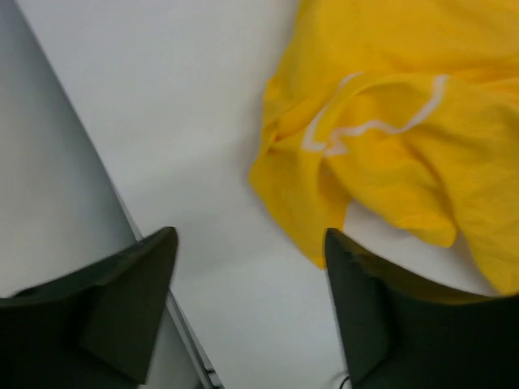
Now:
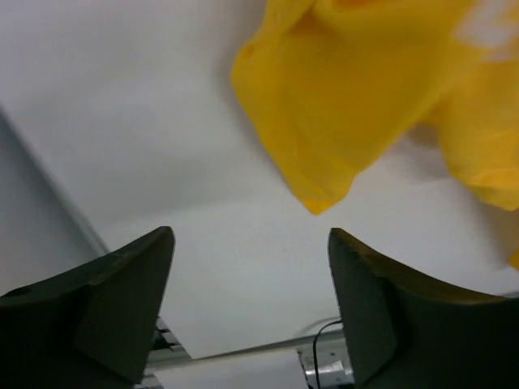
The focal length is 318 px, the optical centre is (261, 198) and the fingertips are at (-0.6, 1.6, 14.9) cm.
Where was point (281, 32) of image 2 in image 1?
[264, 153]
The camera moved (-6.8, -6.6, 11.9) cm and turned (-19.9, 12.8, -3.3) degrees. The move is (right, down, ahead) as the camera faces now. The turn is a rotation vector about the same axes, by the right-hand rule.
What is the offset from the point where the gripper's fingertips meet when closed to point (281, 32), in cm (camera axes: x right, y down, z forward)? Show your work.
In image 1: (264, 153)
Lens distortion: small
Corrected for the turn = (264, 153) rotated by (19.9, -12.8, 3.3) degrees = (194, 24)
Shift in x = 194 - 281 = -87 px
Pixels from centre = 194 - 261 = -67 px
Depth = (focal length · move right - pixels from centre · move ahead) / shift = (318 · (-6.8) - (-67) · 11.9) / (-87) = (-2162.4 - (-797.3)) / (-87) = -1365.1 / (-87) = 15.7 cm
Right of the camera ≈ 1.0 cm
Down from the camera ≈ -8.4 cm
Offset = (right, down, depth) - fingertips = (1.0, -8.4, 15.7) - (-0.6, 1.6, 14.9) = (1.6, -10.0, 0.8) cm
Would the fingertips close on that exact spot? no
